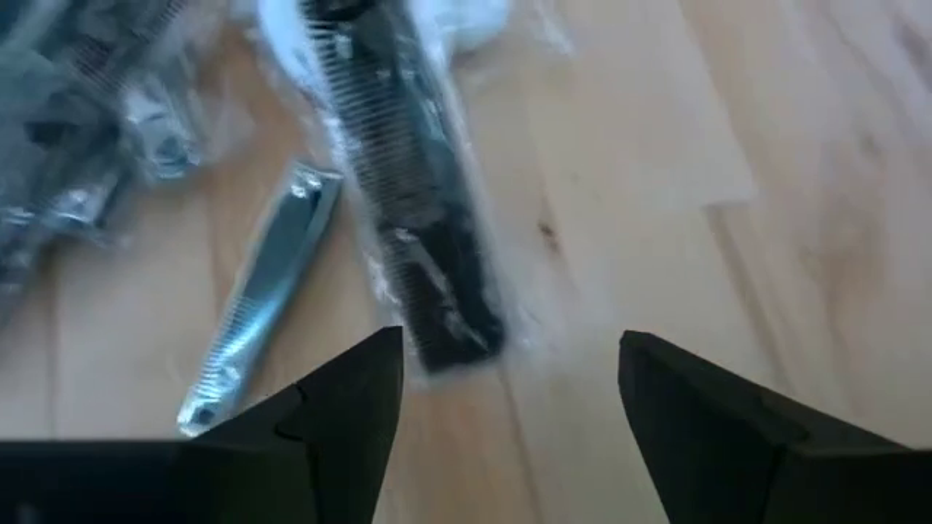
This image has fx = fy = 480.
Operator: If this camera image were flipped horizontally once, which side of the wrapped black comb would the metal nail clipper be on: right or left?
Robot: right
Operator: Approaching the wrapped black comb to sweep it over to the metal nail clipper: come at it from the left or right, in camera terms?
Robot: right
